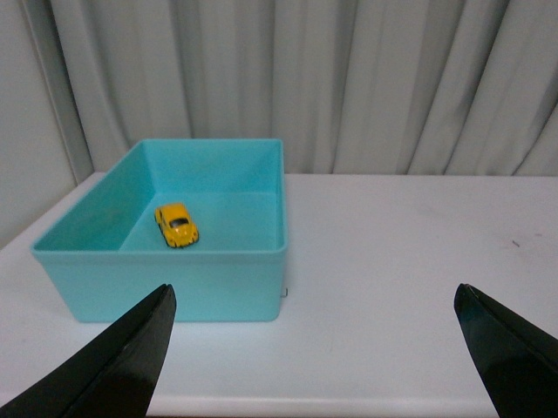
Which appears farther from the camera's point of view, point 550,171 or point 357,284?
point 550,171

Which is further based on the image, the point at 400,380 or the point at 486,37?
the point at 486,37

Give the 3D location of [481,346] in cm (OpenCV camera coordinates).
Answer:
(5.2, 3.4, 8.8)

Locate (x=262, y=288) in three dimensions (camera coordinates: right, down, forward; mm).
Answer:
(-16, 77, 357)

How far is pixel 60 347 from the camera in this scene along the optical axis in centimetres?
37.1

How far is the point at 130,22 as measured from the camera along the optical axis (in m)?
0.54

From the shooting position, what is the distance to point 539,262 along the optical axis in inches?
20.23

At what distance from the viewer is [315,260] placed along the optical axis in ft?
1.66

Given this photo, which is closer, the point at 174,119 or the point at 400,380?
the point at 400,380

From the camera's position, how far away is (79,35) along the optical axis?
544mm

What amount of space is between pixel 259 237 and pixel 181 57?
32.9cm

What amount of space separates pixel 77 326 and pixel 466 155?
0.69 m

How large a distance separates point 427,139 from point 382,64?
169 millimetres

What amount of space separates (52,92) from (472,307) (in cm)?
68.1

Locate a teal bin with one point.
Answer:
(218, 287)

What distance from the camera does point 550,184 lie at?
28.74 inches

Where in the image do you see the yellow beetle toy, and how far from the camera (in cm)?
(175,225), 48.4 cm

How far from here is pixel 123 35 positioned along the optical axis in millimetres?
556

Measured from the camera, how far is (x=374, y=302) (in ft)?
1.45
